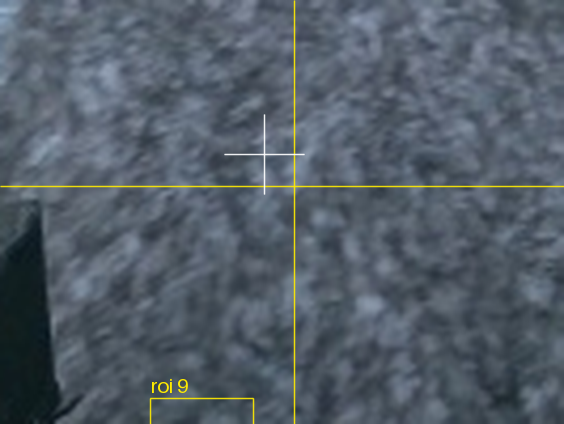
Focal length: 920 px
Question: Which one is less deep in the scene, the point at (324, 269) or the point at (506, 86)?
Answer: The point at (324, 269)

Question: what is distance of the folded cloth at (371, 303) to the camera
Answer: 13.5 centimeters

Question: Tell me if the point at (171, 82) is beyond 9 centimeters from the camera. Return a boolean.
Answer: True

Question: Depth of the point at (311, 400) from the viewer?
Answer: 12.8 centimeters

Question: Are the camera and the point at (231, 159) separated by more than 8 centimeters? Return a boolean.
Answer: True

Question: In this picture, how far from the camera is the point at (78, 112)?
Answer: 15.6 centimeters

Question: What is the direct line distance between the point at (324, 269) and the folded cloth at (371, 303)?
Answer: 0.9 centimeters

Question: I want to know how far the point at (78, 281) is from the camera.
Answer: 13.8 centimeters

